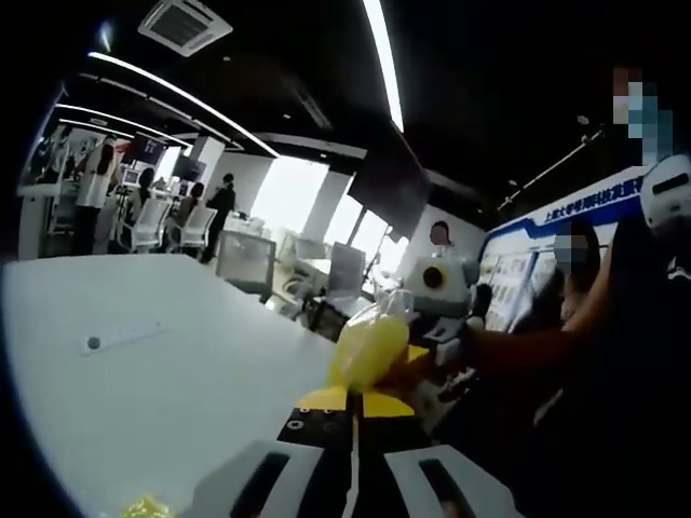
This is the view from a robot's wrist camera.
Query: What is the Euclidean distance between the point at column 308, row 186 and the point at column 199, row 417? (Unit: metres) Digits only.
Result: 5.071
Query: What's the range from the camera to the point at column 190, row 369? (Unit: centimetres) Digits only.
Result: 37.1
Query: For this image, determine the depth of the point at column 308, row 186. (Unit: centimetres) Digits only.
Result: 471.7
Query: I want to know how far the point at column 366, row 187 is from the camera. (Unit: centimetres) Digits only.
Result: 76.0
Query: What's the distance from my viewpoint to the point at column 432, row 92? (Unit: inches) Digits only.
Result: 66.0
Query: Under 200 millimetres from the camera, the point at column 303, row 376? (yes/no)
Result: No.
